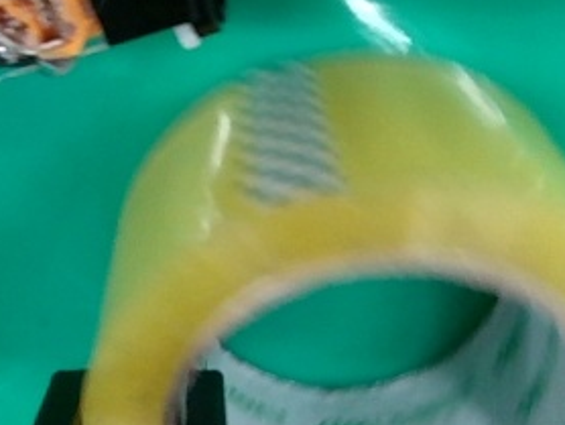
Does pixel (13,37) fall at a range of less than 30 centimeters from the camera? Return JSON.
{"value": true}
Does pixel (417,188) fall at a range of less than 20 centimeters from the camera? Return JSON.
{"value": true}
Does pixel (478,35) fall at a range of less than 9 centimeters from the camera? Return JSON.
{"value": false}
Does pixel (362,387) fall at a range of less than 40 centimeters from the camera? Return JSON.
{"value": true}
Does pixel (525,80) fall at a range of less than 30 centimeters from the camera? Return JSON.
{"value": true}
